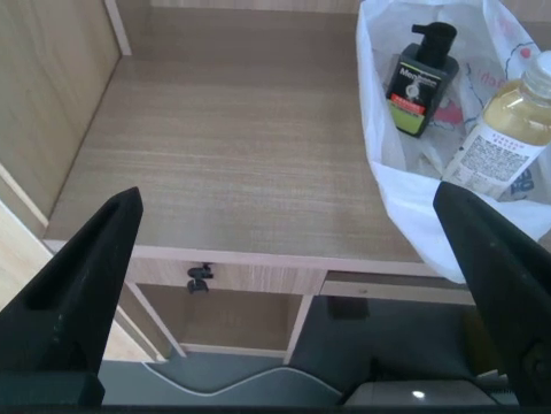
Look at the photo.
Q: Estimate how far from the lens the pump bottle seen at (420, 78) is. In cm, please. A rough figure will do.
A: 43 centimetres
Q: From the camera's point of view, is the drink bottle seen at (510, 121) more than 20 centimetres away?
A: yes
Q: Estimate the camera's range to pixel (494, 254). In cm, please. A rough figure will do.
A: 10 centimetres
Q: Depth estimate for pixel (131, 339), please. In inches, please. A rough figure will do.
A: 29 inches
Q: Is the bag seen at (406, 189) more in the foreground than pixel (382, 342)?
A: yes
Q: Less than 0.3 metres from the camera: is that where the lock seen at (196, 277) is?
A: no
